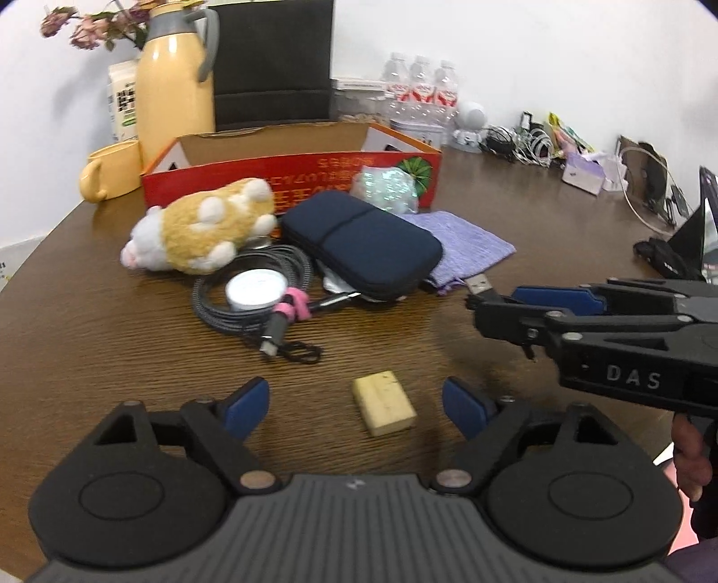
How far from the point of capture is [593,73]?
693 millimetres

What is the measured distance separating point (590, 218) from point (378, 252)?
0.46 m

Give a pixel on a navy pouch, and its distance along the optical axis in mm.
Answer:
(364, 245), 233 mm

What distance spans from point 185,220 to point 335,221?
4.42 inches

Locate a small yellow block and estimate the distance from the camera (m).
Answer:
[384, 408], 0.156 m

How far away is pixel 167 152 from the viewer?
0.35m

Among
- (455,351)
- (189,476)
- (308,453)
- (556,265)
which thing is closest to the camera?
(189,476)

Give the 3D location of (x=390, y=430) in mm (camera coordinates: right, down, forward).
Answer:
(16, 64, 155)

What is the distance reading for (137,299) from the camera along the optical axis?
227 mm

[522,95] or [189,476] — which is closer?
[189,476]

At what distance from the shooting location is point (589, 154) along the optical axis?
2.063 ft

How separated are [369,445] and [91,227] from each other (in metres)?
0.43

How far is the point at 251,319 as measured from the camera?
0.652 feet

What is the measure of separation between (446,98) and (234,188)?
25.95 inches

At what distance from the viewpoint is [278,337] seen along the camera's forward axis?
18.4cm

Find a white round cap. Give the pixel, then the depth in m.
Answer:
[256,292], 0.216 m

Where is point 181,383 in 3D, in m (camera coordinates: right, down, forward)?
(-0.102, 0.049, 0.173)

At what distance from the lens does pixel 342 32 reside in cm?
58.1

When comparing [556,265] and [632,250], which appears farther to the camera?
[632,250]

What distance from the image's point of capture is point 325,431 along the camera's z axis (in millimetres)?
158
